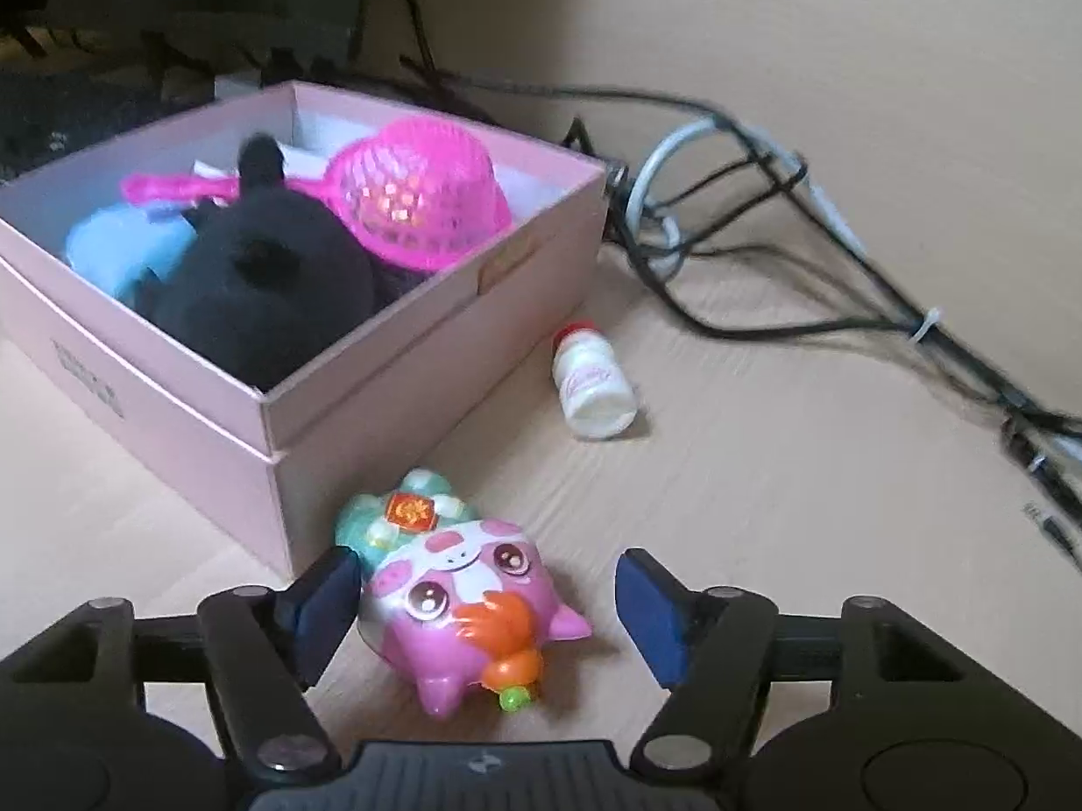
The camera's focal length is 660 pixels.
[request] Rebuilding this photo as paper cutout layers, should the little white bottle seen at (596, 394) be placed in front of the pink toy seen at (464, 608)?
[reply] no
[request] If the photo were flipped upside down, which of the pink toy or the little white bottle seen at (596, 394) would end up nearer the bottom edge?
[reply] the little white bottle
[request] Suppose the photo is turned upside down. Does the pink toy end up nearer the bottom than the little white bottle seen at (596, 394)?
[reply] no
